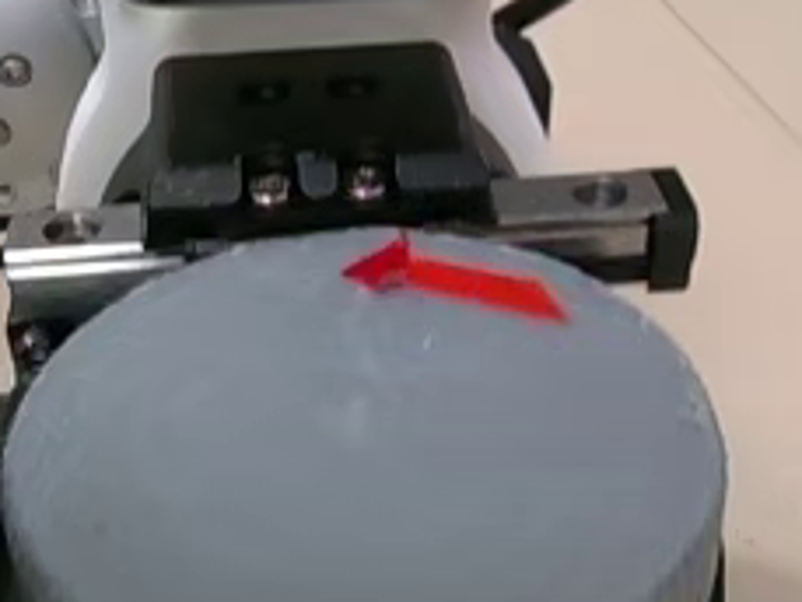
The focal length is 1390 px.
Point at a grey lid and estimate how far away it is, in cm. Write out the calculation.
Pixel: (348, 537)
Edges: (5, 512), (719, 512)
Apparent span = 719 − 5 = 714 px
Physical span ≈ 4.5 cm
Depth = focal length × physical span ÷ apparent span = 1390 × 4.5 ÷ 714 = 8.8 cm
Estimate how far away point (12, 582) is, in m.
0.093
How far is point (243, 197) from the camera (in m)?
0.147
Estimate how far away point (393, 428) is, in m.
0.093
